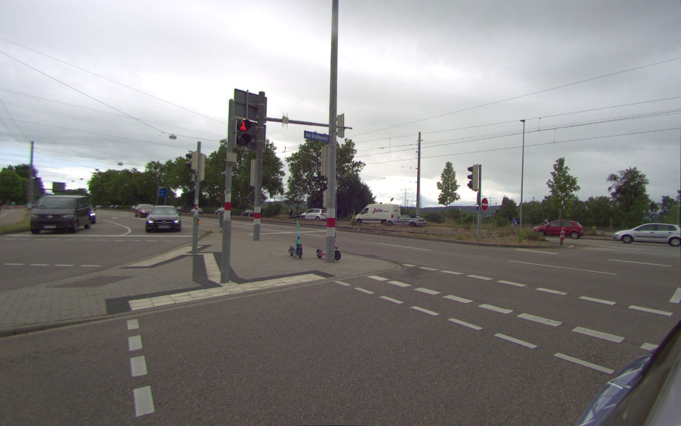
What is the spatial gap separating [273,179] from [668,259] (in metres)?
65.7

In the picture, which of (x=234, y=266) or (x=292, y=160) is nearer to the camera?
(x=234, y=266)

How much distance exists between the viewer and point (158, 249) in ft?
40.9

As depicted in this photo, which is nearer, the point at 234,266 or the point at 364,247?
the point at 234,266

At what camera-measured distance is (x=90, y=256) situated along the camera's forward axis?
10.8 m

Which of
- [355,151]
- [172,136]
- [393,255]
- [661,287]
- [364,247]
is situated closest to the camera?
[661,287]

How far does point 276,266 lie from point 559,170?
1553 inches

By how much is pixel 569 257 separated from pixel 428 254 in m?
4.51

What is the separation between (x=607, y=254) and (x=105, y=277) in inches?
609

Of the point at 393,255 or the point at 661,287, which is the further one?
the point at 393,255

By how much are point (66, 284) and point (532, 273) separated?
32.9ft

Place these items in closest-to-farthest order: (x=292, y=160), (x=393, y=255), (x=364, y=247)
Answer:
(x=393, y=255)
(x=364, y=247)
(x=292, y=160)

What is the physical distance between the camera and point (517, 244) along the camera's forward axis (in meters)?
14.3

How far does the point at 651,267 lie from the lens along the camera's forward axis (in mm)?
9589

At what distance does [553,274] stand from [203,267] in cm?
850

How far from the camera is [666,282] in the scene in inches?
299

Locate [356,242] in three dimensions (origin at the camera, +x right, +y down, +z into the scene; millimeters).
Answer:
(884, 1402, 15206)

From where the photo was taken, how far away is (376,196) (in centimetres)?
5919

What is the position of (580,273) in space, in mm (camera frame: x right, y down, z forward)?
(5845, 1472, 8404)

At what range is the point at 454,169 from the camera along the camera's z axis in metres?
45.4

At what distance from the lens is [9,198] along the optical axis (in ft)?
252

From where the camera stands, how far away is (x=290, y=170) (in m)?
62.7

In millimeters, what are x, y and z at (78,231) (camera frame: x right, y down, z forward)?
(-14862, 1232, 20367)
